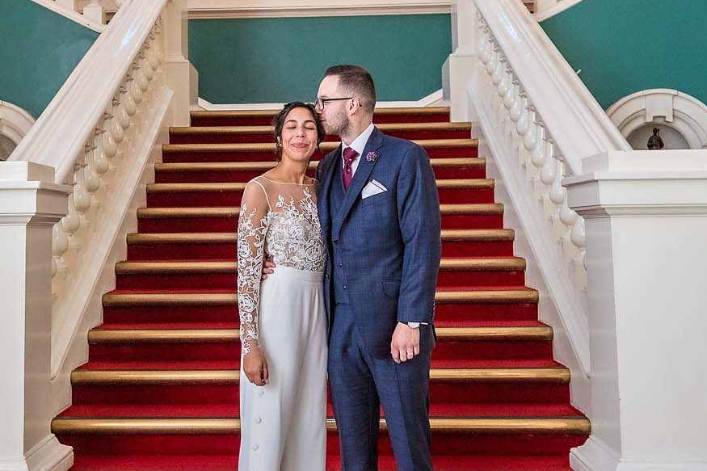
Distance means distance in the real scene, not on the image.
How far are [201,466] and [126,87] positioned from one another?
233 centimetres

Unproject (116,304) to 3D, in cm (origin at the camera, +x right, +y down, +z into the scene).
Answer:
(-116, 33, 443)

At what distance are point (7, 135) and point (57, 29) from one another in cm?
94

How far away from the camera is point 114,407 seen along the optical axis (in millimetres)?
3973

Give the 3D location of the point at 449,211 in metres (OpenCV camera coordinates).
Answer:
(0.53, -0.14, 5.12)

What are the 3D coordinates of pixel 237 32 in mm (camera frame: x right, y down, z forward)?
(-1006, -1760, 7687)

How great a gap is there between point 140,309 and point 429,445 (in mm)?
1960

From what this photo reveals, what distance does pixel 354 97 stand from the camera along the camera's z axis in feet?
9.74

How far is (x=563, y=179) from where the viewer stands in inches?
144

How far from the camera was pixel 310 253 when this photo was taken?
294 cm

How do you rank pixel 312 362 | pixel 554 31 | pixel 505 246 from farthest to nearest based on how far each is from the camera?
pixel 554 31
pixel 505 246
pixel 312 362

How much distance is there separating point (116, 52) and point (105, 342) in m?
1.68

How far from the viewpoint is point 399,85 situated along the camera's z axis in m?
7.78

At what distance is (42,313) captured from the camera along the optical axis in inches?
137

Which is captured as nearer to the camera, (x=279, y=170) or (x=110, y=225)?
(x=279, y=170)

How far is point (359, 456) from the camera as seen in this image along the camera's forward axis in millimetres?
2989

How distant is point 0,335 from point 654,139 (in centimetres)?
548

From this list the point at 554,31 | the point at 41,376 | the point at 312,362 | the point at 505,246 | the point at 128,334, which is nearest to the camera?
the point at 312,362

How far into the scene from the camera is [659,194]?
3.19 m

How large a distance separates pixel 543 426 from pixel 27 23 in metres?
5.11

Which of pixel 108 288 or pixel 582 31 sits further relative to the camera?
pixel 582 31

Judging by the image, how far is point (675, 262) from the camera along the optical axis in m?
3.23
